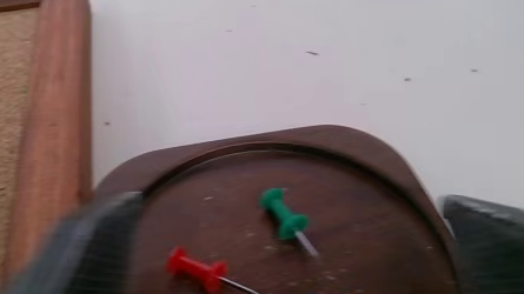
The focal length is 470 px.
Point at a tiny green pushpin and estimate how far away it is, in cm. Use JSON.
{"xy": [292, 222], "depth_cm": 12.3}
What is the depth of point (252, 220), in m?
0.13
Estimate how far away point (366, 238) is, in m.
0.12
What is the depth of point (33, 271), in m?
0.07
